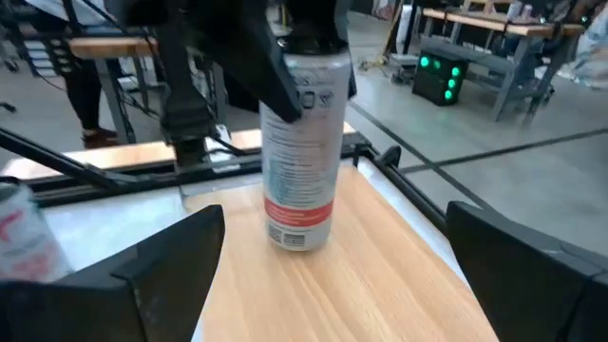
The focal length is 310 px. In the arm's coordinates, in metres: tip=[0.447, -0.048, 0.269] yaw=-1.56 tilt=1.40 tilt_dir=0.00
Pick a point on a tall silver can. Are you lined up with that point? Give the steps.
Tall silver can: at (304, 142)
Spot straight below the gripper: below the image
Gap right in the image ≈ -0.009 m
Gap up in the image ≈ 0.098 m
Image right, in the arm's axes = (cos(yaw), sin(yaw)) = (cos(-1.56), sin(-1.56)) = (0.011, -1.000)
Image up, in the arm's axes = (-sin(yaw), cos(yaw)) = (1.000, 0.011)
Move = gap right × image right + gap up × image up = -0.009 × (0.011, -1.000) + 0.098 × (1.000, 0.011) = (0.098, 0.010) m
Goal = tip + move = (0.447, -0.048) + (0.098, 0.010) = (0.545, -0.038) m
Length of the move = √(0.098² + 0.010²) = 0.099 m
Lined up (within 0.02 m)? 0.099 ≥ 0.02, so no
